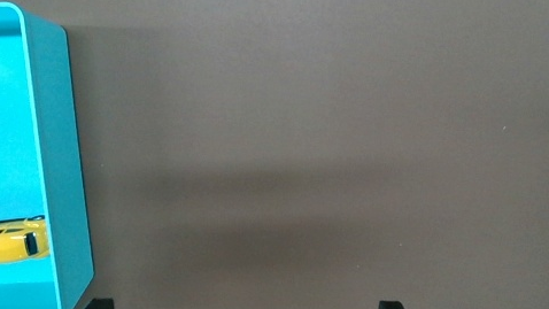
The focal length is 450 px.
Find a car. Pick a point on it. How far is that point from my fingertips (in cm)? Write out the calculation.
Where the fingertips would meet: pixel (248, 308), depth ≈ 16.4 cm
Car: pixel (6, 242), depth ≈ 48.5 cm
Ahead = object depth - fingertip depth = 48.5 - 16.4 = 32.1 cm
Right of the fingertips ≈ -28.7 cm
Down from the fingertips ≈ 5.0 cm
Distance = √(ahead² + right² + down²) = √(32.1² + (-28.7)² + 5.0²) = 43.3 cm
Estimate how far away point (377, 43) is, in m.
0.496
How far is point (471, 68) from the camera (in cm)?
50.2
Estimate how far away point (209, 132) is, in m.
0.510
